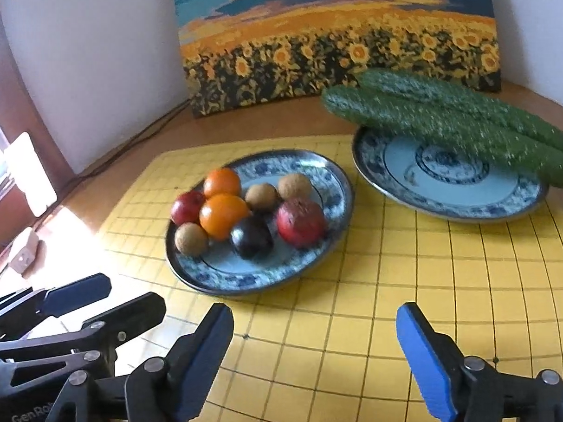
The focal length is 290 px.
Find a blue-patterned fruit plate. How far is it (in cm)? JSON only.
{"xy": [427, 178], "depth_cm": 21.1}
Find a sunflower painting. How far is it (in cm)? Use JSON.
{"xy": [286, 9], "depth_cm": 31.3}
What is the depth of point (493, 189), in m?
0.190
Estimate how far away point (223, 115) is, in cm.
39.6
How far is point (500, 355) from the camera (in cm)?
11.9
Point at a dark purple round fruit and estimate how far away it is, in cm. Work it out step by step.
Pixel: (252, 239)
Endpoints: (243, 219), (258, 257)
Size in the image = sqrt((258 - 243)^2 + (257 - 219)^2) = 41 px
True size: about 2.6 cm
Depth = focal length * true size / size in the image = 290 * 2.6 / 41 = 18.4 cm
